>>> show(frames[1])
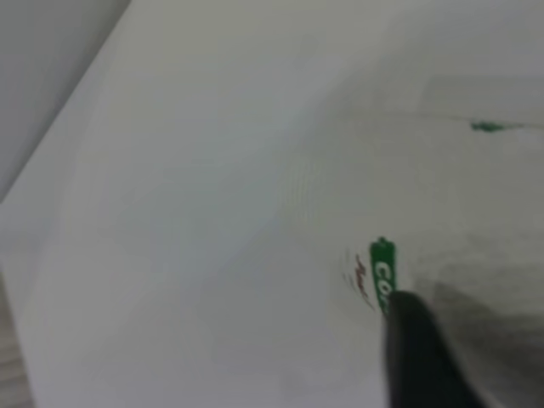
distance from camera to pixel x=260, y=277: 11.7 in
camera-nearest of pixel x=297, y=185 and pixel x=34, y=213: pixel x=297, y=185
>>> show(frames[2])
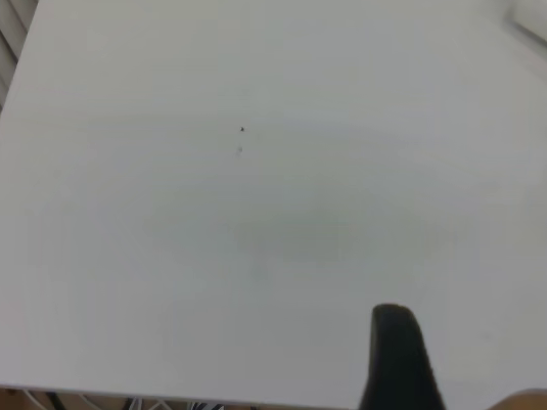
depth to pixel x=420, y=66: 23.0 in
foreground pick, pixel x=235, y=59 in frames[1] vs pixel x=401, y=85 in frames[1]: pixel x=401, y=85 in frames[1]
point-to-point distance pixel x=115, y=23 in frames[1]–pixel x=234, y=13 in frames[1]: 5.2 in
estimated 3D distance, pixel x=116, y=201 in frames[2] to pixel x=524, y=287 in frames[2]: 13.4 in
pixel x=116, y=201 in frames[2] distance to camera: 21.2 in
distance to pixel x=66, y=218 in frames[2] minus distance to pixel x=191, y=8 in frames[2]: -3.5 in
